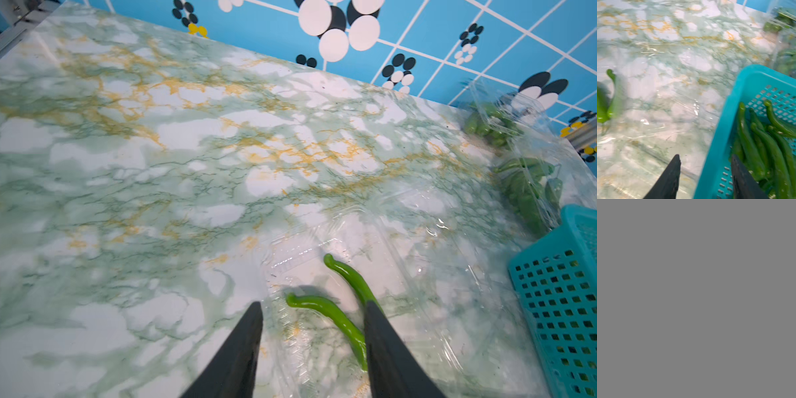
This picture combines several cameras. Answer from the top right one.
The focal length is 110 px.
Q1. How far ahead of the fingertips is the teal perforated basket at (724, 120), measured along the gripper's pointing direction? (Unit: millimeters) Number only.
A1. 50

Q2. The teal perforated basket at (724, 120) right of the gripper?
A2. Yes

